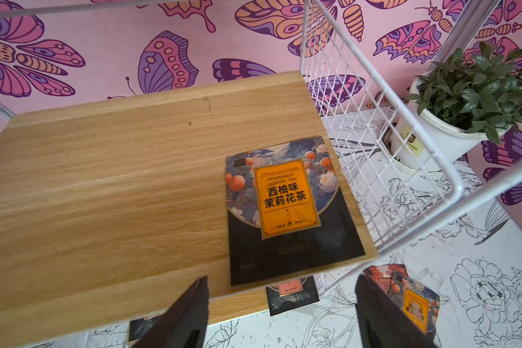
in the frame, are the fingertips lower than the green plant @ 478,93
yes

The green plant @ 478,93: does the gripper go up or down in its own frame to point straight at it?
up

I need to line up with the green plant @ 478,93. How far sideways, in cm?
29.3 cm to the right

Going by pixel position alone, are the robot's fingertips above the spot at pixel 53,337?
yes

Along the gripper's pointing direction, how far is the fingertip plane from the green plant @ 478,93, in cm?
26.4 cm

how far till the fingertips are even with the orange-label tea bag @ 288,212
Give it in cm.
4.8 cm

